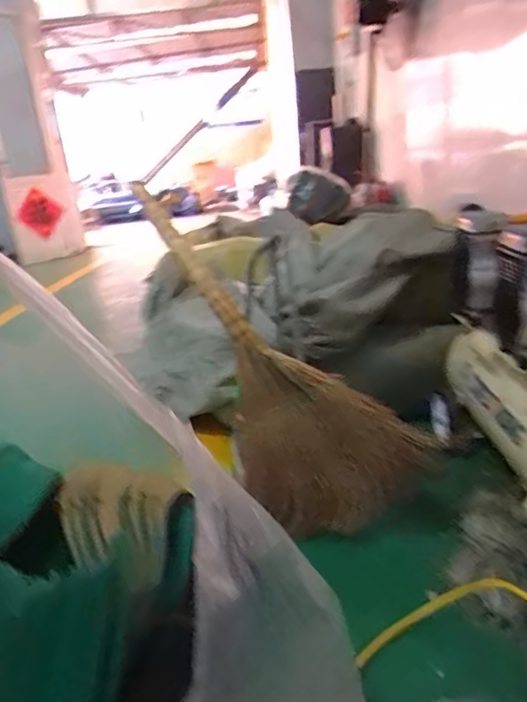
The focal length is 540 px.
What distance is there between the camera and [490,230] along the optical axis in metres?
1.063

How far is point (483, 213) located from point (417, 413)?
0.577 metres

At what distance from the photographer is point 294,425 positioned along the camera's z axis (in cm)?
103.9

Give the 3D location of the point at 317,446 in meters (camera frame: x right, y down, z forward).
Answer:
(0.101, 0.180, 1.014)

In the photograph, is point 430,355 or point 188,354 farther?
point 188,354

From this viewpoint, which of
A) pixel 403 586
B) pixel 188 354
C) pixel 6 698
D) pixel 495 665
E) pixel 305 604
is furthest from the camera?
pixel 188 354

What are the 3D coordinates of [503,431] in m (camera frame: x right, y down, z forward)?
(0.446, 0.149, 1.003)

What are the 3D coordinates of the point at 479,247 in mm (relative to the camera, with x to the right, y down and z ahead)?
(439, -210, 1094)

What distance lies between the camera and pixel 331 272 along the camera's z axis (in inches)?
54.06

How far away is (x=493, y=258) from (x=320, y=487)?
54.4cm

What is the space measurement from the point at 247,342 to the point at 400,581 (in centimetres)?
52.8

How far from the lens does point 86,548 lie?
0.489m

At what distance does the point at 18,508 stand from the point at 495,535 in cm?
76.7

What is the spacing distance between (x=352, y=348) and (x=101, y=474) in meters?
1.148

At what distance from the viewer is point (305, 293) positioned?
1.449 meters

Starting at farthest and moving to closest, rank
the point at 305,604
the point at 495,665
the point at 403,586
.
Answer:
the point at 403,586 → the point at 495,665 → the point at 305,604

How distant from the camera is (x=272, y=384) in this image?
3.535 ft

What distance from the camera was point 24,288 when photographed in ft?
1.526

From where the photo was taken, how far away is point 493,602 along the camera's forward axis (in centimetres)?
82.2

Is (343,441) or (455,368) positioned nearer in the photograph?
(343,441)

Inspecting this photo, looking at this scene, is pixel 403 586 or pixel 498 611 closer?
pixel 498 611

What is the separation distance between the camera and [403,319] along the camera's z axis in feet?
4.903

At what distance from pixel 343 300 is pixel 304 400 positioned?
0.369m
